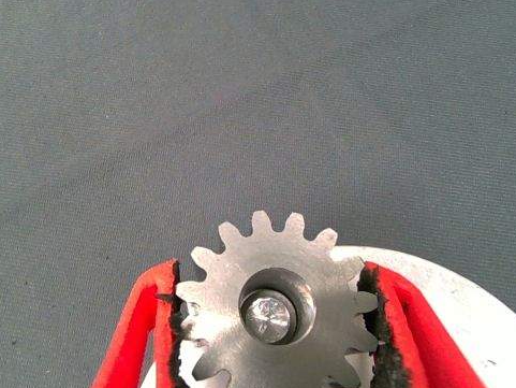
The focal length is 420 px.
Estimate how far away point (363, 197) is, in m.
0.15
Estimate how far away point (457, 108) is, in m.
0.16
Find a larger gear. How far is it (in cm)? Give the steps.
Pixel: (273, 282)
Edges: (187, 334), (374, 297)
Apparent size = √((374 − 187)² + (334 − 297)²) = 191 px
Physical size ≈ 3.7 cm
Distance = focal length × physical size / apparent size = 420 × 3.7 / 191 = 8.1 cm
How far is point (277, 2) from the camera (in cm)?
17.7
